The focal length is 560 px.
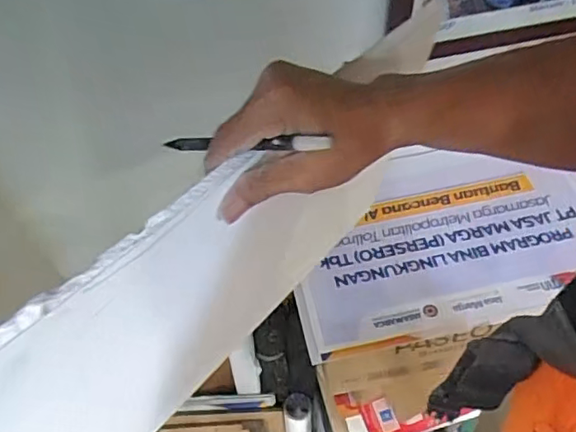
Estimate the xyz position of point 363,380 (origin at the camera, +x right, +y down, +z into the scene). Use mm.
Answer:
(185, 402, 1379)

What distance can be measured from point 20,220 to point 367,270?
2.555ft

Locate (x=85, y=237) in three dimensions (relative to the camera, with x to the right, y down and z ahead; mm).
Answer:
(-480, 50, 1336)

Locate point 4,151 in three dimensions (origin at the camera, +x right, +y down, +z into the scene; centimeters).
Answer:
(-54.9, -12.5, 109.3)

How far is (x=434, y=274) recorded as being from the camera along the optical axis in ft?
3.967

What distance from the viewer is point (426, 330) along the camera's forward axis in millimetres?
1121

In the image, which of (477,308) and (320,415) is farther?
(320,415)

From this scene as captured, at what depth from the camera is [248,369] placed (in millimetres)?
1725

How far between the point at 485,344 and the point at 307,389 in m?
1.502

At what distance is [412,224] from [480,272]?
18.3 cm

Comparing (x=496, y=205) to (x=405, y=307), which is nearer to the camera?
(x=405, y=307)

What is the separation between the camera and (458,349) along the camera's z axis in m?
1.327

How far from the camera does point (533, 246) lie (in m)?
1.238

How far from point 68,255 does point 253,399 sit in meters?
0.771

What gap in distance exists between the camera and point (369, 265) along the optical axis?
122.9 cm

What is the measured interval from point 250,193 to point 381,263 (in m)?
0.906

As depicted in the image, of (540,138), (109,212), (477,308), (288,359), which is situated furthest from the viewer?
(288,359)

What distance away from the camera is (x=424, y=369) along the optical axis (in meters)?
1.365

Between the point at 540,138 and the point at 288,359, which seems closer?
the point at 540,138

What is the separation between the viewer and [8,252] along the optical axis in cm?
132.4

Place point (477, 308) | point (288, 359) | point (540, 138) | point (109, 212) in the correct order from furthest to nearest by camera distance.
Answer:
point (288, 359), point (109, 212), point (477, 308), point (540, 138)

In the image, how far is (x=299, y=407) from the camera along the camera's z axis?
1821 millimetres

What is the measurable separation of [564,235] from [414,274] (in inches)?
13.76
